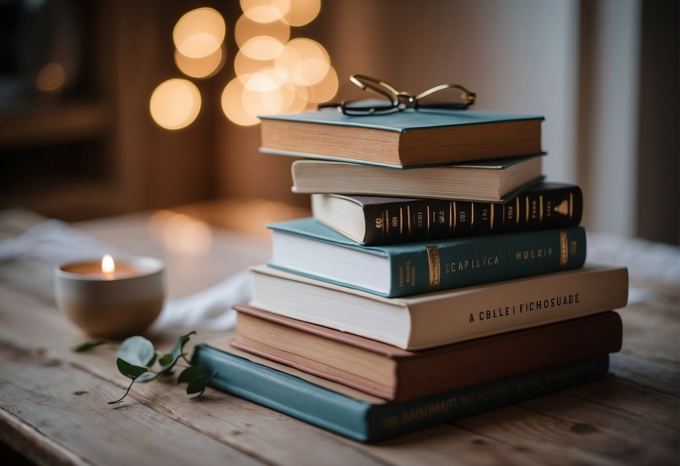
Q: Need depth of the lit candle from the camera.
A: About 0.843m
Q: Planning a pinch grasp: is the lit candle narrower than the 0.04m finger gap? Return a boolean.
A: False
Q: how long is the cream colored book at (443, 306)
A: About 0.233m
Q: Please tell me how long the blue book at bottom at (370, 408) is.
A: About 0.237m
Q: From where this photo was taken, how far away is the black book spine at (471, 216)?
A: About 0.732m
